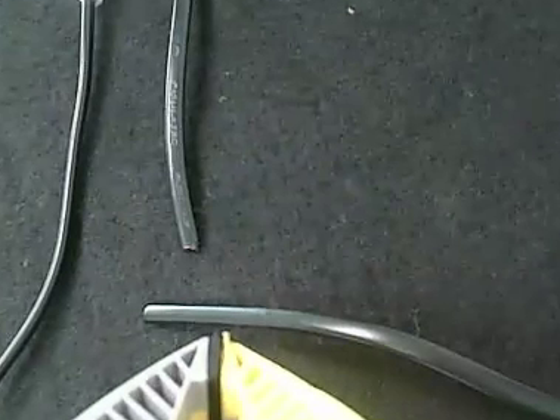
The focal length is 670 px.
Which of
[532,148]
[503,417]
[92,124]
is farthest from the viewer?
[92,124]

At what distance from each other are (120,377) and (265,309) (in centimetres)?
4.2

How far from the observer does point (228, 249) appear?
178 millimetres

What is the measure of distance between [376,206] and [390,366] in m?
0.040

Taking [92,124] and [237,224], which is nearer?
[237,224]

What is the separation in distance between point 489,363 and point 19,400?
4.77 inches

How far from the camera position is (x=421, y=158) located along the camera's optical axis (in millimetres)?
173

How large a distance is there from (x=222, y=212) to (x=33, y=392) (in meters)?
0.071

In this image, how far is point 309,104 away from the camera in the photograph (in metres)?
0.187

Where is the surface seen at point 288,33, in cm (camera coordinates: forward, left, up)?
(19.7, -0.2, 5.0)

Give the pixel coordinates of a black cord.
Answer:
(415, 349)

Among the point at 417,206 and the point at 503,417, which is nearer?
the point at 503,417

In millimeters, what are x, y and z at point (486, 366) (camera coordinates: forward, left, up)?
(152, -46, -35)

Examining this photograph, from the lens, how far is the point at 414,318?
0.523ft

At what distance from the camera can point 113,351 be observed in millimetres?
175

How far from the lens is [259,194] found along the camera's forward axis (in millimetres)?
181

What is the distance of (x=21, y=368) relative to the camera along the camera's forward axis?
18.0 cm

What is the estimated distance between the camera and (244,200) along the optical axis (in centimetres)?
18.2
